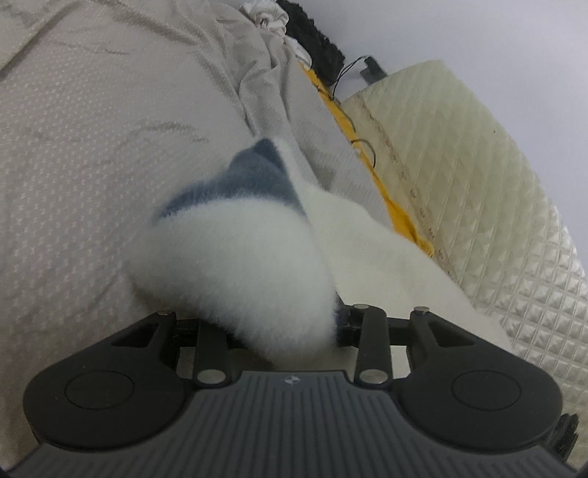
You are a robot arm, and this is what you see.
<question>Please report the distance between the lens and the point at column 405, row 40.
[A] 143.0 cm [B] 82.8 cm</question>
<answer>[B]</answer>
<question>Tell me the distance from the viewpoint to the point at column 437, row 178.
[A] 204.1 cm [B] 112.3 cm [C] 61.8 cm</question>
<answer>[C]</answer>
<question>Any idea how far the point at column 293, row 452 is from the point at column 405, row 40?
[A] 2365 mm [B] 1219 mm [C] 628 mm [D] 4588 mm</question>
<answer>[B]</answer>
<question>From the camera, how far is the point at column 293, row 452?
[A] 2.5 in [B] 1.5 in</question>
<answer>[B]</answer>
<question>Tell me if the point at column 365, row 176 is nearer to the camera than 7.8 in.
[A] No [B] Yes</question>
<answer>[A]</answer>
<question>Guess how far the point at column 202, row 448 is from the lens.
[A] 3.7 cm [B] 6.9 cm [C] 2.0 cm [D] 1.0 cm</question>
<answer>[A]</answer>
